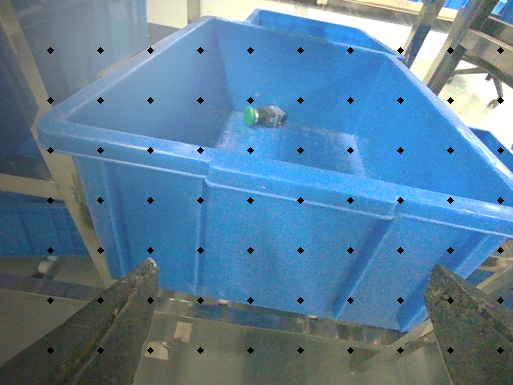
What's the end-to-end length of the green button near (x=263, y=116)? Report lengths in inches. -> Approx. 3.3 inches.
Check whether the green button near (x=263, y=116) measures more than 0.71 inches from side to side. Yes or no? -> Yes.
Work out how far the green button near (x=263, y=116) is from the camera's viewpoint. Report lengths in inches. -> Approx. 24.3 inches.
